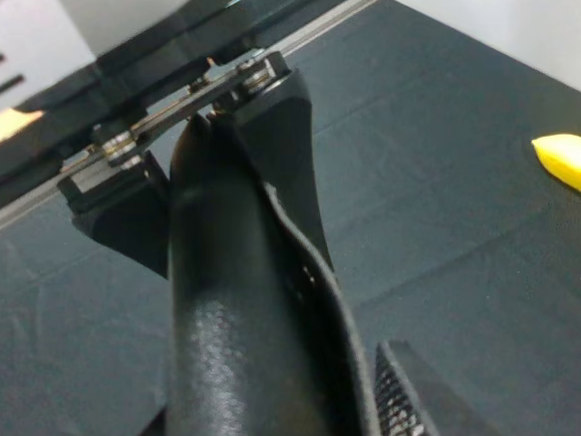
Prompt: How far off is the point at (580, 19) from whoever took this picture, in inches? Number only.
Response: 20.4

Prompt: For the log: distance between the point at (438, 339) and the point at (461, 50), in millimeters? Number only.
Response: 360

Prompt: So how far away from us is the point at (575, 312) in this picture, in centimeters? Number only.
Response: 39.5

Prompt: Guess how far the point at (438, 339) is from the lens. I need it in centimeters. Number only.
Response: 40.0

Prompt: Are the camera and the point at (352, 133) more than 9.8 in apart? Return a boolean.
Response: True

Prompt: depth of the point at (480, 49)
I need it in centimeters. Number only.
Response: 63.3

